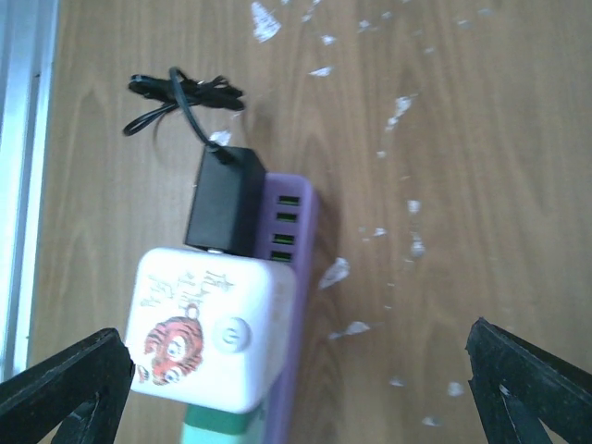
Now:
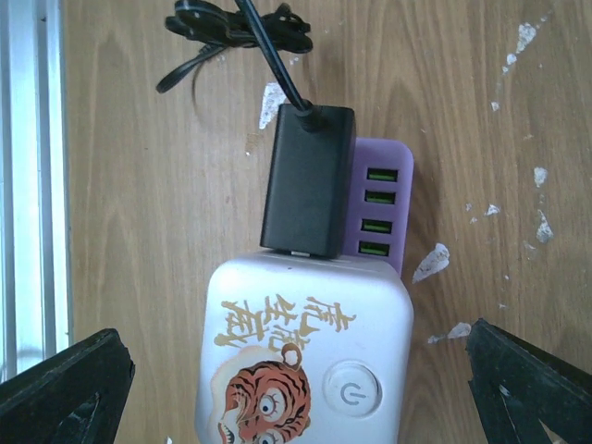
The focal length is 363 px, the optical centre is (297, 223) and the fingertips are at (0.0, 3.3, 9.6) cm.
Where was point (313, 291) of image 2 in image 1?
[209, 266]
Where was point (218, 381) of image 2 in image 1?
[141, 333]
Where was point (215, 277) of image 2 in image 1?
[145, 258]
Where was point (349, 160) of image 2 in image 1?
[252, 186]
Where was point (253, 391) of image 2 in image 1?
[164, 339]
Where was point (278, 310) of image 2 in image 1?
[186, 280]
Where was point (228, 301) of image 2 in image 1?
[152, 274]
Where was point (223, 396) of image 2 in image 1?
[143, 344]
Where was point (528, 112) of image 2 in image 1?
[405, 159]
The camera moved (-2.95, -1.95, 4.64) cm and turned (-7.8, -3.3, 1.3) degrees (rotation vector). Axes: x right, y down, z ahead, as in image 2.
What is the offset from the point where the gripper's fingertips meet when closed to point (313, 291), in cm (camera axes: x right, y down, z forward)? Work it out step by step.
Same point in image 1: (209, 266)
Lens distortion: small
Corrected for the turn = (209, 266) rotated by (7.8, 3.3, -1.3) degrees = (232, 218)
Parallax in x = 232 - 313 = -81 px
Pixels from centre = 232 - 297 = -65 px
Depth = (focal length * move right - pixels from centre * move ahead) / parallax = (363 * (-2.95) - (-65) * 4.64) / (-81) = (-1070.85 - (-301.6)) / (-81) = -769.25 / (-81) = 9.5 cm
Right of the camera = (x - centre x) * depth / focal length = (313 - 297) * 9.5 / 363 = 0.4 cm
Down from the camera = (y - centre y) * depth / focal length = (291 - 223) * 9.5 / 363 = 1.8 cm
Offset = (right, down, depth) - fingertips = (0.4, 1.8, 9.5) - (0.0, 3.3, 9.6) = (0.4, -1.5, -0.1) cm
Between the fingers? maybe
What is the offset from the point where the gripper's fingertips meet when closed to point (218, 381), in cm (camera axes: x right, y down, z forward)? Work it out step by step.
Same point in image 1: (141, 333)
Lens distortion: small
Corrected for the turn = (141, 333) rotated by (7.8, 3.3, -1.3) degrees = (171, 282)
Parallax in y = 282 - 381 = -99 px
Pixels from centre = 282 - 223 = 59 px
Depth = (focal length * move down - pixels from centre * move ahead) / parallax = (363 * (-1.95) - 59 * 4.64) / (-99) = (-707.85 - 273.76) / (-99) = -981.61 / (-99) = 9.9 cm
Right of the camera = (x - centre x) * depth / focal length = (218 - 297) * 9.9 / 363 = -2.2 cm
Down from the camera = (y - centre y) * depth / focal length = (381 - 223) * 9.9 / 363 = 4.3 cm
Offset = (right, down, depth) - fingertips = (-2.2, 4.3, 9.9) - (0.0, 3.3, 9.6) = (-2.2, 1.0, 0.3) cm
Between the fingers? maybe
